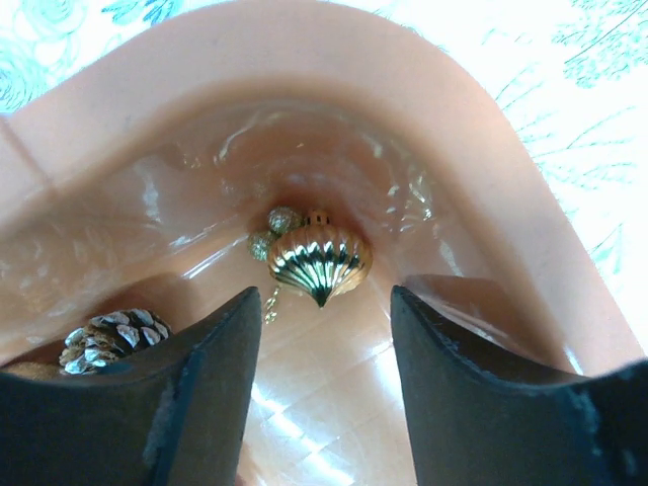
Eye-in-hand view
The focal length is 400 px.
1. Would a leftward sideways sweep of the gripper, in the camera's view, be the direction that could clip the frosted pinecone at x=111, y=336?
Yes.
2. Suppose the picture is reflected across a vertical line. Would the frosted pinecone then sit to the left or right of the gold shell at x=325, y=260?
Right.
